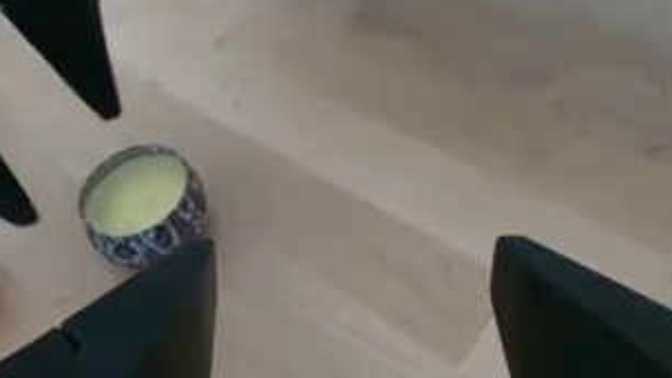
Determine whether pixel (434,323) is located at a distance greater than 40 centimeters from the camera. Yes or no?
No.
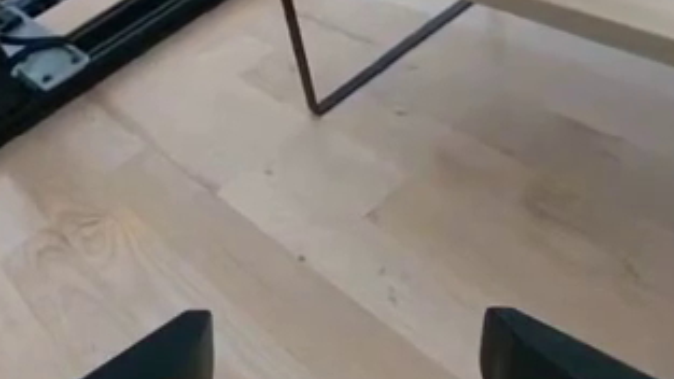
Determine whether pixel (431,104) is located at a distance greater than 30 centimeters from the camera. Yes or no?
Yes.
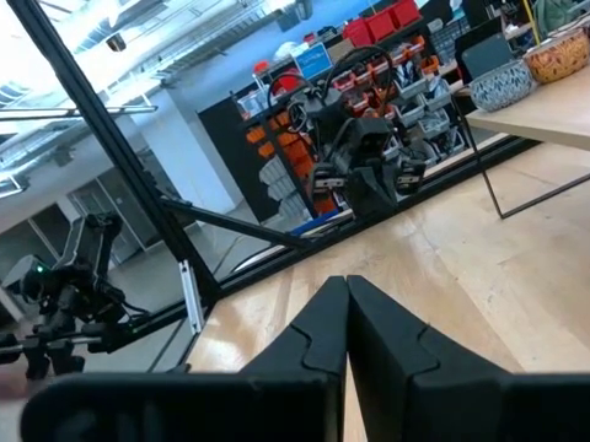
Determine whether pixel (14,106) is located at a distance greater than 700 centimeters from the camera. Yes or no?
No.
